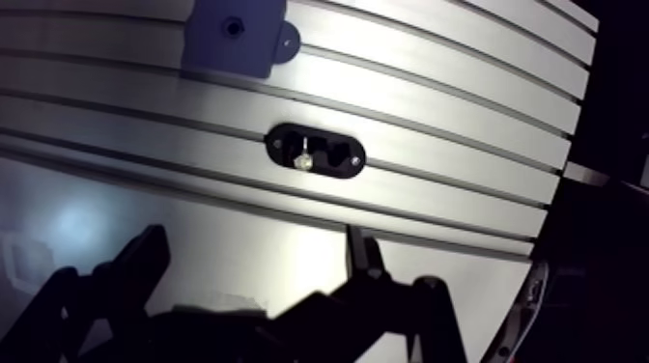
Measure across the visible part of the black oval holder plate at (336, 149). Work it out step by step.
Actual span ≈ 10.5 cm
Opposite edges: (265, 140), (365, 162)
Span in pixels = √((365 - 265)² + (162 - 140)²) = 102 px
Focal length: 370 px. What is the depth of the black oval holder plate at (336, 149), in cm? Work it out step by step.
Distance = focal length · actual span / span in pixels = 370 · 10.5 / 102 = 38.1 cm
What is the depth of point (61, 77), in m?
0.33
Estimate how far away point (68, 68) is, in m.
0.33
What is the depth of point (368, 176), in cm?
39.9
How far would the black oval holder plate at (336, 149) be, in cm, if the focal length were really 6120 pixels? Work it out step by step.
Distance = focal length · actual span / span in pixels = 6120 · 10.5 / 102 = 630.0 cm
